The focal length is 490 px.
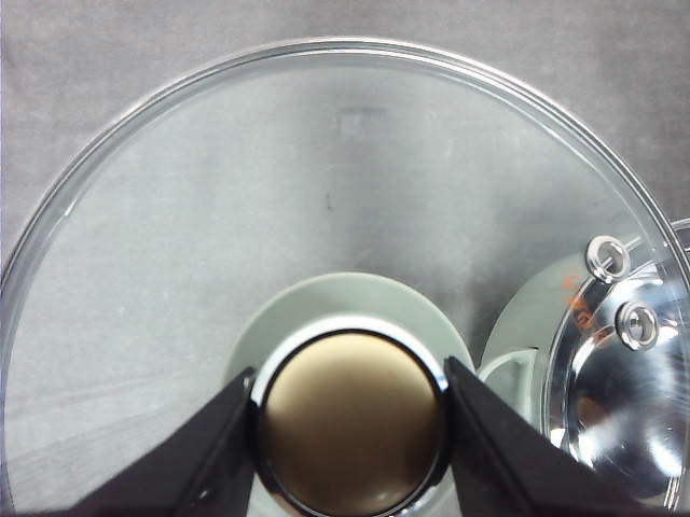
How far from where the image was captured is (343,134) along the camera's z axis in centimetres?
44.0

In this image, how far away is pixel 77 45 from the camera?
0.450 m

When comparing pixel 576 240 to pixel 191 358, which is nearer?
pixel 191 358

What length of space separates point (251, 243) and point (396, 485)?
0.342 meters

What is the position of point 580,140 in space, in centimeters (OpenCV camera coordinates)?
(8.3, -4.4, 18.4)

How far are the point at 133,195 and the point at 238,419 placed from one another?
383 mm

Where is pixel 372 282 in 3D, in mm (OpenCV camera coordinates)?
(3, 6, 116)

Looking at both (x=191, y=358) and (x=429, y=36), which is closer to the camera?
(x=191, y=358)

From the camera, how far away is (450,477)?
11.2 cm

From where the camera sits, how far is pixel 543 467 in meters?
0.070

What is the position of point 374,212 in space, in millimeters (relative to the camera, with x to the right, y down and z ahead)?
(14, -39, 425)

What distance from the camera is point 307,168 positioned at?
432 mm

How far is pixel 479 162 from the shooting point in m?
0.438

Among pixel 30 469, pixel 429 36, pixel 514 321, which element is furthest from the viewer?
pixel 429 36

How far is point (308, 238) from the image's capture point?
419mm

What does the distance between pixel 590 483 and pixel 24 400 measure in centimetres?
43.9

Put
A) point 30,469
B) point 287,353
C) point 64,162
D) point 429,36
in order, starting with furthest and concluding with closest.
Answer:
point 429,36 > point 64,162 > point 30,469 > point 287,353

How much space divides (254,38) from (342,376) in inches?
17.20

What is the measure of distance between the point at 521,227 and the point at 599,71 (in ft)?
0.565

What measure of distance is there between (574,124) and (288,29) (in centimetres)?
35.4

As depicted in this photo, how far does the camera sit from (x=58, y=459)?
37.5 cm

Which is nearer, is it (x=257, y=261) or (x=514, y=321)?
(x=514, y=321)

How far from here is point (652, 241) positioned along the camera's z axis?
19.2 cm
